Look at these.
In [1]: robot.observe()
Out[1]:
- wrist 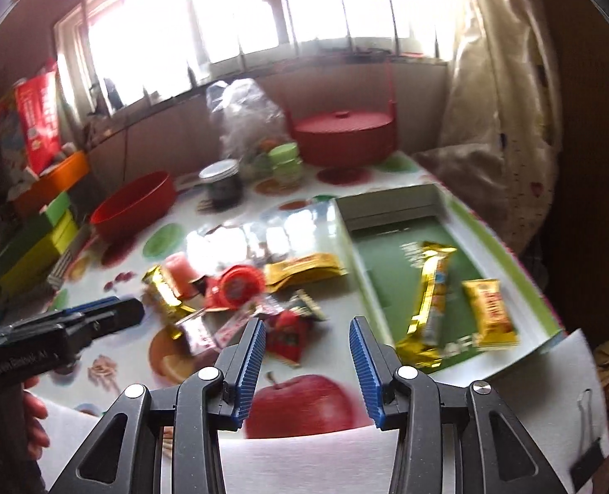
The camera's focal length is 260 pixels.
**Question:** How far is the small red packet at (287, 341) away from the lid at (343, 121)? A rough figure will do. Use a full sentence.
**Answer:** From the small red packet at (287, 341) to the lid at (343, 121) it is 436 mm.

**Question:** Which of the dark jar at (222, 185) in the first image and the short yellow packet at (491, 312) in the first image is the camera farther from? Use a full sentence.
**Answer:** Between the dark jar at (222, 185) in the first image and the short yellow packet at (491, 312) in the first image, the one lying at greater depth is the dark jar.

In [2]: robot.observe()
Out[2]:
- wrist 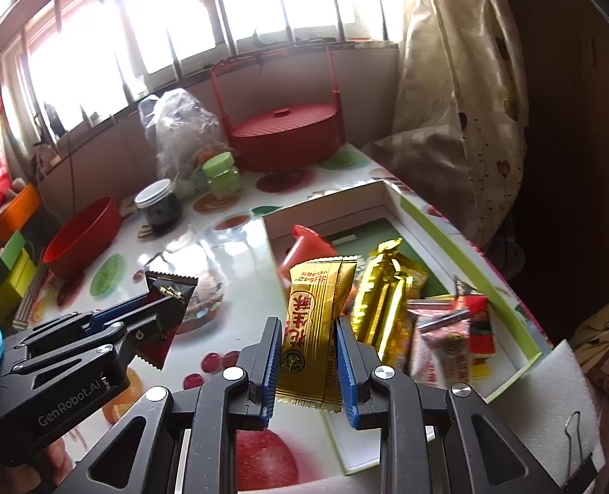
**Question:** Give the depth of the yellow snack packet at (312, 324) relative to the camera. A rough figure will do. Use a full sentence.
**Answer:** The camera's distance to the yellow snack packet at (312, 324) comes out to 110 mm.

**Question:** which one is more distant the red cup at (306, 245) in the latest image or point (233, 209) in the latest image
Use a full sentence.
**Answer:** Of the red cup at (306, 245) in the latest image and point (233, 209) in the latest image, the camera is farther from point (233, 209) in the latest image.

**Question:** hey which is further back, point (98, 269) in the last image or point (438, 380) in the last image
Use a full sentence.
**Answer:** Seen from the camera, of point (98, 269) in the last image and point (438, 380) in the last image the further one is point (98, 269) in the last image.

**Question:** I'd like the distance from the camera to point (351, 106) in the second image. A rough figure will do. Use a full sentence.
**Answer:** Point (351, 106) in the second image is at a depth of 603 mm.

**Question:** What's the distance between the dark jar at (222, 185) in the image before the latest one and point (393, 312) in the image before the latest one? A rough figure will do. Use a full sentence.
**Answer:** The actual distance between the dark jar at (222, 185) in the image before the latest one and point (393, 312) in the image before the latest one is close to 342 mm.

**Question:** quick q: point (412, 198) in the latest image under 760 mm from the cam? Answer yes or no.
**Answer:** Yes.

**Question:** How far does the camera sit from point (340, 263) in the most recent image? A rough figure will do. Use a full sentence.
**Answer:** Along the camera's viewing axis, point (340, 263) in the most recent image is 131 mm out.

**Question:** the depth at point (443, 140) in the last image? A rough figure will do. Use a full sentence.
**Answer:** From where the picture was taken, point (443, 140) in the last image is about 494 mm away.

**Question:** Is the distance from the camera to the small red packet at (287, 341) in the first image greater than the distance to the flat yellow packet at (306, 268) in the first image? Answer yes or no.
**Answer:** No.

